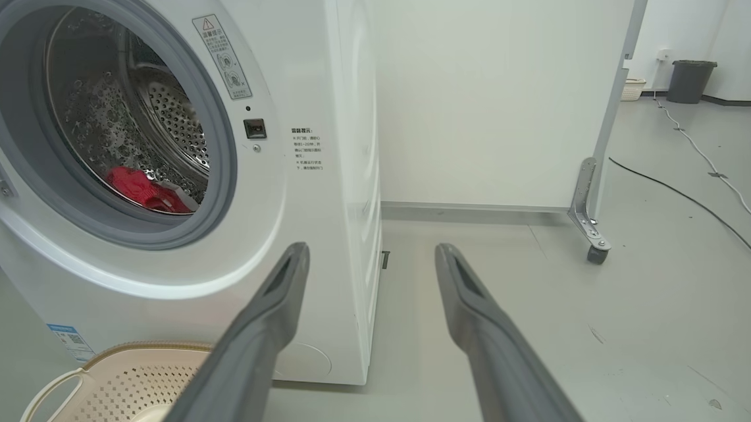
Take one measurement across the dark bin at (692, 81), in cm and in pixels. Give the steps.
True size ~ 22.2 cm
Opposite edges: (671, 77), (706, 84)
Size in the image = sqrt((706 - 671)**2 + (84 - 77)**2) = 36 px
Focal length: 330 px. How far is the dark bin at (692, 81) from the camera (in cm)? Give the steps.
Distance = focal length * true size / size in the image = 330 * 22.2 / 36 = 203.5 cm
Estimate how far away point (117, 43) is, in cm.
59.1
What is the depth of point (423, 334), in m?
0.65
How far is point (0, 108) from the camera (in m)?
0.35
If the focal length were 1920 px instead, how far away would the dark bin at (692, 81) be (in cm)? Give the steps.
Distance = focal length * true size / size in the image = 1920 * 22.2 / 36 = 1184.0 cm
